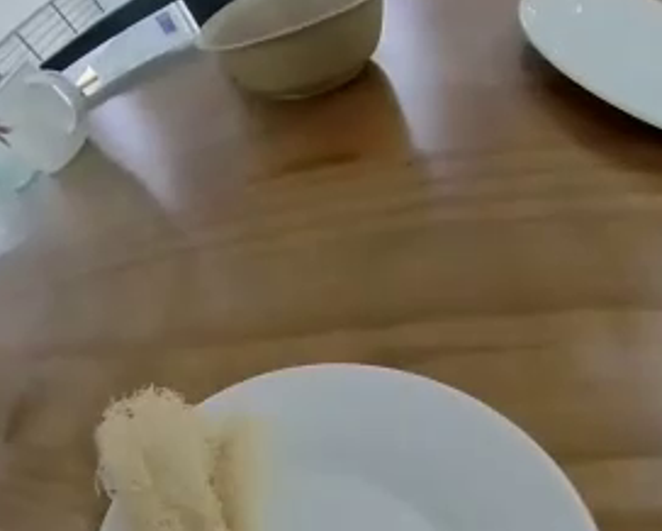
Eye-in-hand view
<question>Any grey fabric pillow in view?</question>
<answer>no</answer>
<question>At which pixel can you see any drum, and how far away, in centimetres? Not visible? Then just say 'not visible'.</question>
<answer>not visible</answer>
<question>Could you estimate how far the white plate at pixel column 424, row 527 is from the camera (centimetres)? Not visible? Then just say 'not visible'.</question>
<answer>From where the picture was taken, the white plate at pixel column 424, row 527 is about 8.3 cm away.</answer>
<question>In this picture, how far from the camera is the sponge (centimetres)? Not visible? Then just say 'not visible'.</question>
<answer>The depth of the sponge is 8.5 cm.</answer>
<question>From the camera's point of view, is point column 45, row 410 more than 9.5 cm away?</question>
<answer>yes</answer>
